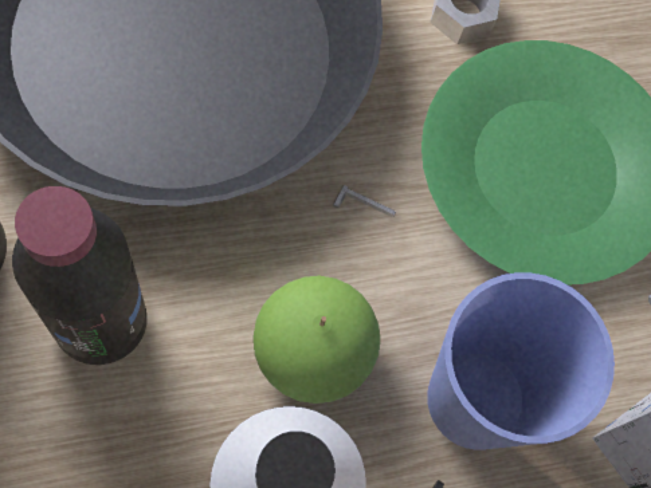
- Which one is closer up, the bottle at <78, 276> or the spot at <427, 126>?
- The bottle at <78, 276>
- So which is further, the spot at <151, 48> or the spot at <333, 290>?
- The spot at <151, 48>
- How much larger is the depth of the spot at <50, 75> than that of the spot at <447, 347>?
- Approximately 14.0 cm
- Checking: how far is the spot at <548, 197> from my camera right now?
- Approximately 59.1 cm
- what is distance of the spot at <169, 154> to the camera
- Approximately 57.8 cm
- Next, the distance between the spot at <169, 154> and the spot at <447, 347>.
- Approximately 21.8 cm
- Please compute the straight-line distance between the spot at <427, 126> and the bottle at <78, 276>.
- Approximately 24.4 cm
